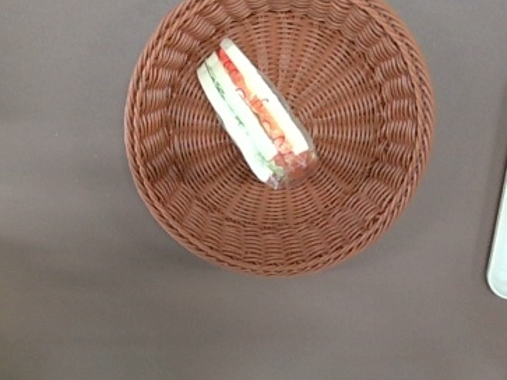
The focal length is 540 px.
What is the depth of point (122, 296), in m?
0.64
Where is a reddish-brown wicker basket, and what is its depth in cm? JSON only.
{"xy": [330, 44], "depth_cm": 52.4}
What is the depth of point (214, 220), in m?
0.58
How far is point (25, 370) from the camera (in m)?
0.67
